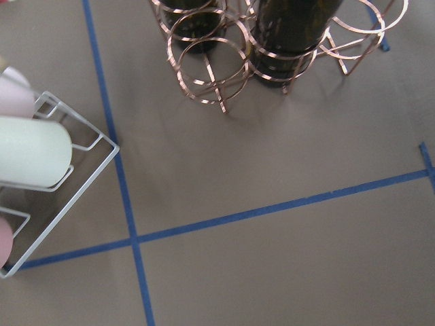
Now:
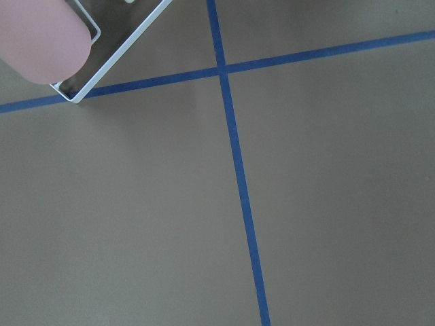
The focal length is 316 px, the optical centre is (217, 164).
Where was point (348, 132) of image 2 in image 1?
[244, 291]
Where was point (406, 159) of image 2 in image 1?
[297, 313]
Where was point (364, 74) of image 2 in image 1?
[255, 238]
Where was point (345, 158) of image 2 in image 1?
[243, 315]
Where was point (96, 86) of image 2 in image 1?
[28, 259]
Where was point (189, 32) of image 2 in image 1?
[106, 209]
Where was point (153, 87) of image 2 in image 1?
[76, 258]
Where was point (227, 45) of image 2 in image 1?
[137, 218]
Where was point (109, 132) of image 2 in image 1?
[39, 300]
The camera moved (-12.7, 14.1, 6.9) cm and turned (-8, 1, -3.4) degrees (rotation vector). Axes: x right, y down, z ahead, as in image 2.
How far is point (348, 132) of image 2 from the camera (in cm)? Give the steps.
In image 1: (244, 291)
Lens distortion: small
Without the rotation = (244, 291) rotated by (8, -1, 3.4) degrees = (231, 243)
Parallax in x = 231 - 348 = -117 px
Pixels from centre = 231 - 217 = 14 px
Depth = (focal length × move right - pixels from centre × move ahead) / parallax = (316 × (-12.7) - 14 × 6.9) / (-117) = (-4013.2 - 96.6) / (-117) = -4109.8 / (-117) = 35.1 cm
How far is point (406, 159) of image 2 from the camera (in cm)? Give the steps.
In image 1: (297, 313)
Lens distortion: small
Without the rotation = (297, 313) rotated by (8, -1, 3.4) degrees = (280, 266)
Parallax in x = 280 - 406 = -126 px
Pixels from centre = 280 - 217 = 63 px
Depth = (focal length × move right - pixels from centre × move ahead) / parallax = (316 × (-12.7) - 63 × 6.9) / (-126) = (-4013.2 - 434.7) / (-126) = -4447.9 / (-126) = 35.3 cm
